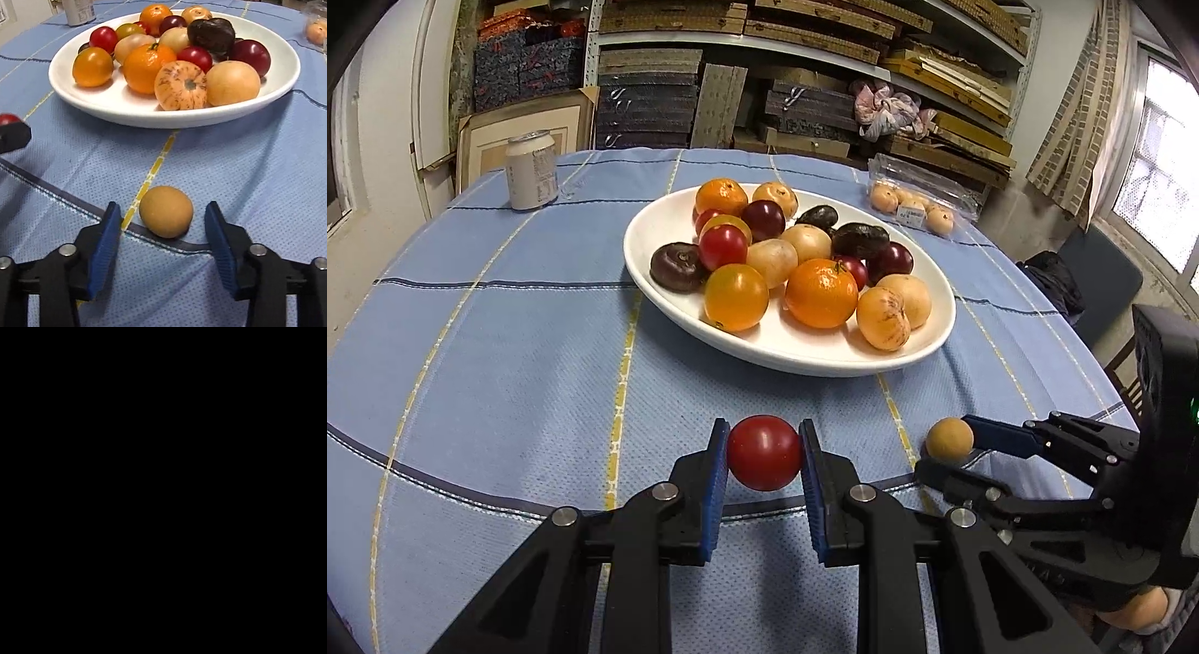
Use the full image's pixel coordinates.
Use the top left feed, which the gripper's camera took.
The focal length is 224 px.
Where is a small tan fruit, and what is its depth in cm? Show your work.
Pixel: (166, 217)
Edges: (139, 202), (191, 221)
Span in the image = sqrt((191 - 139)^2 + (221 - 202)^2) = 55 px
Physical span ≈ 2.9 cm
Distance = focal length * physical span / span in the image = 224 * 2.9 / 55 = 11.8 cm
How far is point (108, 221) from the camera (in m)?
0.103
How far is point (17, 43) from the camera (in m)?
0.388
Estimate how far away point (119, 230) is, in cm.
12.2
